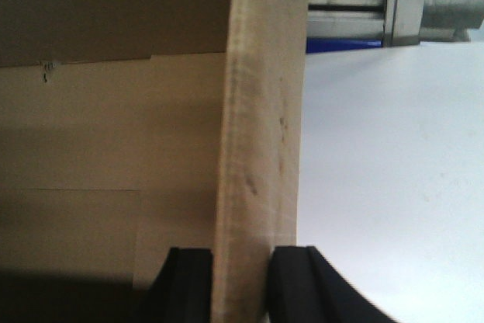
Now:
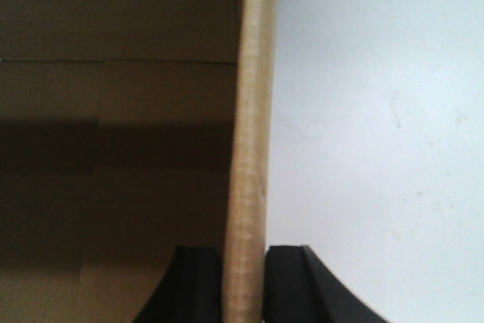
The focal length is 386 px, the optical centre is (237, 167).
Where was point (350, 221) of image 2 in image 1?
[386, 183]
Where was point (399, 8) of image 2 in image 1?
[422, 68]
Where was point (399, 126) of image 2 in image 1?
[422, 130]
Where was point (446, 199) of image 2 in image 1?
[458, 171]
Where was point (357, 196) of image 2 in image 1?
[392, 169]
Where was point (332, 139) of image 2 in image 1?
[374, 138]
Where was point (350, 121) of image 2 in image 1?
[388, 128]
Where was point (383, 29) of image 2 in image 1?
[411, 79]
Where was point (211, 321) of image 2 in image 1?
on the gripper
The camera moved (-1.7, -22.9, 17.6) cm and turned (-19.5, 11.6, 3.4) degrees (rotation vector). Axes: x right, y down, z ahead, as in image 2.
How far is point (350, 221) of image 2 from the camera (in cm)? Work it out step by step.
Match in image 1: (386, 183)
Lens distortion: small
Corrected for the turn = (386, 183) rotated by (19.5, -11.6, -3.4) degrees = (303, 44)
Disparity in y = 44 − 221 = -177 px
Pixels from centre = 44 − 167 = -123 px
Depth = (focal length × move down − pixels from centre × move ahead) ÷ disparity = (386 × (-22.9) − (-123) × 17.6) ÷ (-177) = (-8839.4 − (-2164.8)) ÷ (-177) = -6674.6 ÷ (-177) = 37.7 cm
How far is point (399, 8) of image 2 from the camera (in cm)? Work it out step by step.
Match in image 1: (422, 68)
Lens distortion: small
Corrected for the turn = (422, 68) rotated by (19.5, -11.6, -3.4) degrees = (344, -88)
Disparity in y = -88 − 8 = -96 px
Pixels from centre = -88 − 167 = -255 px
Depth = (focal length × move down − pixels from centre × move ahead) ÷ disparity = (386 × (-22.9) − (-255) × 17.6) ÷ (-96) = (-8839.4 − (-4488)) ÷ (-96) = -4351.4 ÷ (-96) = 45.3 cm
